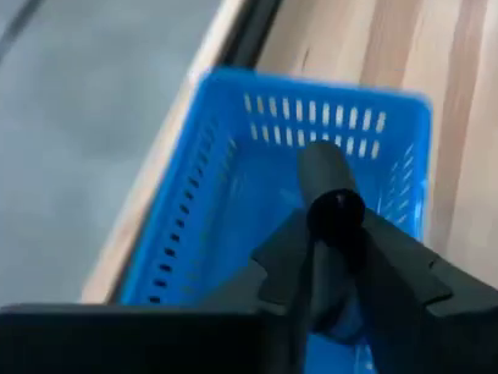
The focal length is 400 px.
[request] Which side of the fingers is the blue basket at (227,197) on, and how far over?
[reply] left by 5.1 cm
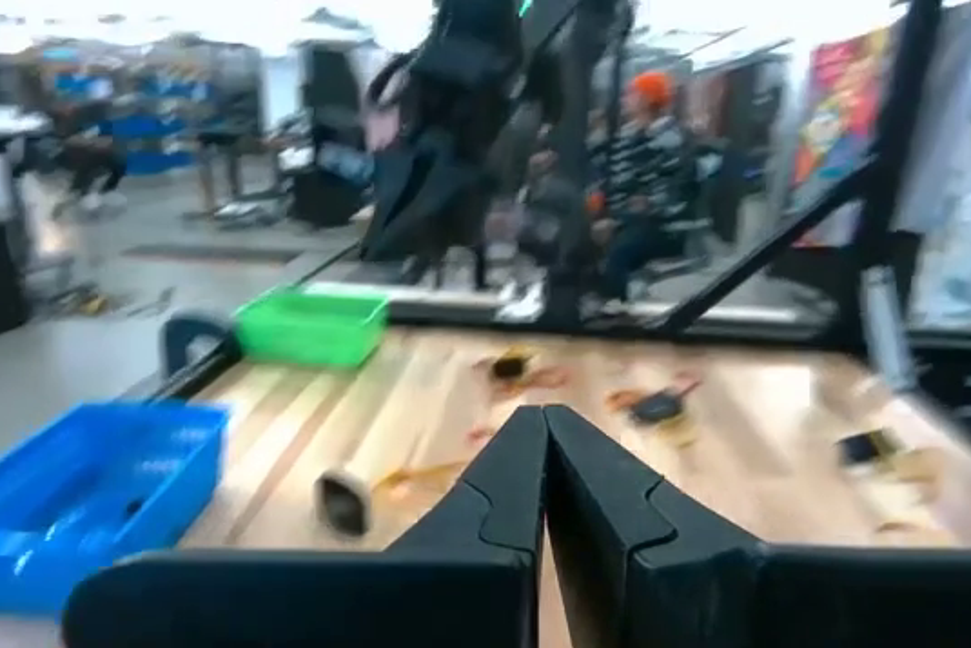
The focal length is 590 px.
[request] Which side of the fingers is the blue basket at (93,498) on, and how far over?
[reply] left by 29.1 cm
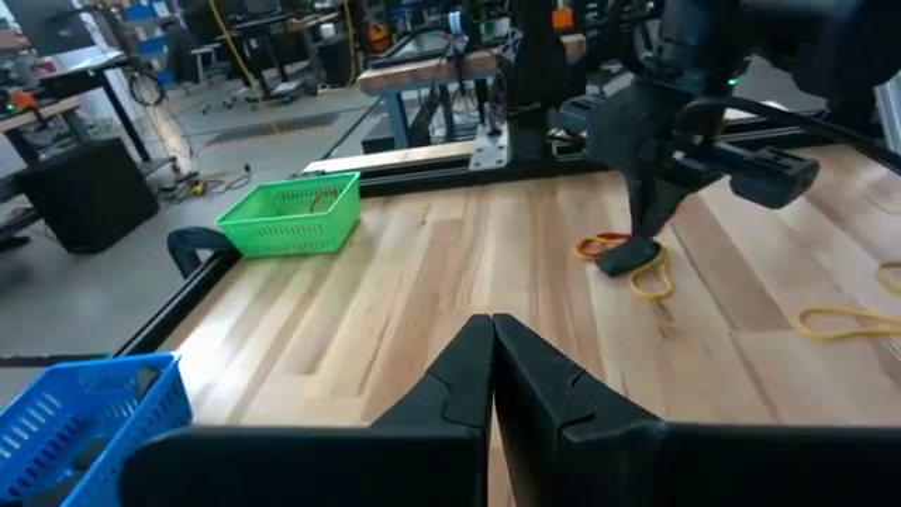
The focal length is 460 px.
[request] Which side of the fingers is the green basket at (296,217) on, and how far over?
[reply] left by 18.5 cm
